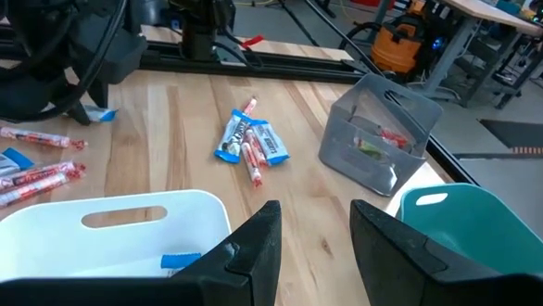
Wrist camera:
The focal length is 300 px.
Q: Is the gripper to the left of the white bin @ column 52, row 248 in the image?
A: no
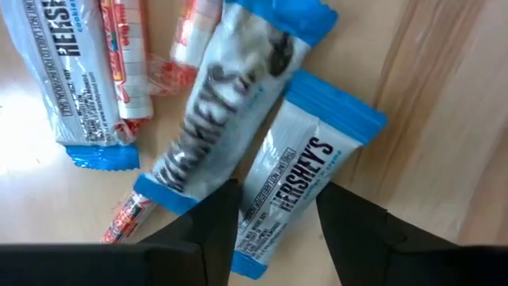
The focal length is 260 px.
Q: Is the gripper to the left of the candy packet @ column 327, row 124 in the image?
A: yes
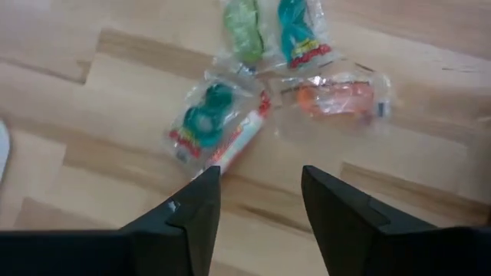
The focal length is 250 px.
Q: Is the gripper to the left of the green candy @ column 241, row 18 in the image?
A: no
